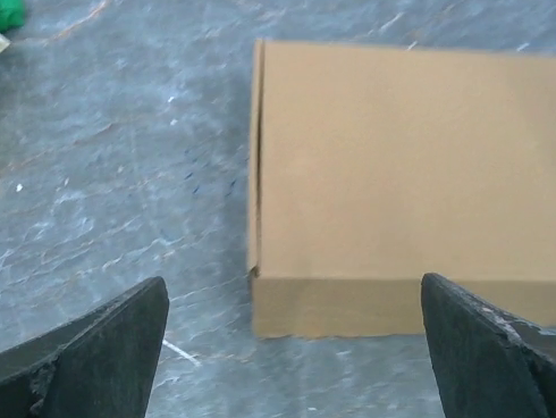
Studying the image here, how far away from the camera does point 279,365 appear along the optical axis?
277 millimetres

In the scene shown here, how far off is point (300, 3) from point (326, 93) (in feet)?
0.598

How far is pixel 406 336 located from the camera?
0.944 feet

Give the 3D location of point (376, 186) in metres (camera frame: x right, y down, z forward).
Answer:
(0.060, -0.013, 0.269)

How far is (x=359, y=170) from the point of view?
0.898ft

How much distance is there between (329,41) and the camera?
41.6 cm

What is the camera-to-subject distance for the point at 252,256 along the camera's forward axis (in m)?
0.244

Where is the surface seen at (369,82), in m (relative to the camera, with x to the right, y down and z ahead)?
(0.064, -0.088, 0.309)

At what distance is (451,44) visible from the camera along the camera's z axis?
1.386 feet

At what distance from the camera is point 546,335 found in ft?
0.297

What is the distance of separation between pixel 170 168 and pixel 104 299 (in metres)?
0.108

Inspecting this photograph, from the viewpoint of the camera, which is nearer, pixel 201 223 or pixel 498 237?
pixel 498 237

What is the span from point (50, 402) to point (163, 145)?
29.0 centimetres

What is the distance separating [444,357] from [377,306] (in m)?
0.139

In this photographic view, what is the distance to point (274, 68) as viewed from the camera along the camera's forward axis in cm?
31.1

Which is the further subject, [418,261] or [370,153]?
[370,153]

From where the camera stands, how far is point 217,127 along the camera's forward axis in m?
0.363

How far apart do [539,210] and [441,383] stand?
189 millimetres

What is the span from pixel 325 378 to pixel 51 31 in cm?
37.5

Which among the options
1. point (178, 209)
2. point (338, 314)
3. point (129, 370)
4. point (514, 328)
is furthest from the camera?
point (178, 209)

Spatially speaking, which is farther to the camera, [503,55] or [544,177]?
[503,55]

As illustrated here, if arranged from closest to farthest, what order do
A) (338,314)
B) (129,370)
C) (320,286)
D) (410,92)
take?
1. (129,370)
2. (320,286)
3. (338,314)
4. (410,92)

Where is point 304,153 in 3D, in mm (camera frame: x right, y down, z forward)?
(17, -34, 278)
